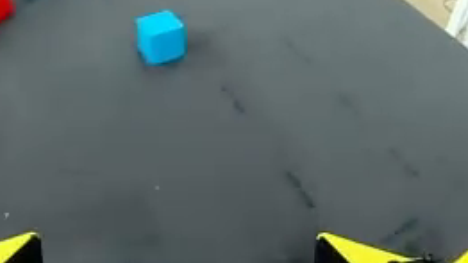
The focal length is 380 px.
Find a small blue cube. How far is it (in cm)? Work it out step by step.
Location: (163, 40)
Opposite edges: (160, 11), (160, 63)
Apparent size = 63 - 11 = 52 px
Actual size ~ 4.4 cm
Depth = focal length * actual size / apparent size = 380 * 4.4 / 52 = 32.2 cm
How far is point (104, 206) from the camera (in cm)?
21.2
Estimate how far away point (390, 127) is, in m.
0.26
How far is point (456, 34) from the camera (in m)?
1.31
